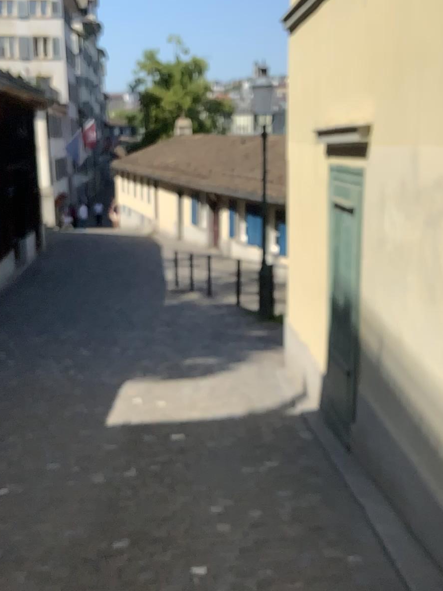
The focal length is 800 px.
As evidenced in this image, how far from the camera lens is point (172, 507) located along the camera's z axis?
14.6ft

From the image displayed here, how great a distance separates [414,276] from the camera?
3.75m

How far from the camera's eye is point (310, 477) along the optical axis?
492 centimetres

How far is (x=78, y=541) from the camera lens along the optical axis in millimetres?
3998

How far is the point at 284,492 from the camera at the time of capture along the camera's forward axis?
4.63m

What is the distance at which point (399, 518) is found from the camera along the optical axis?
3.85 metres

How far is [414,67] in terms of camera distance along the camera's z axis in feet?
12.6
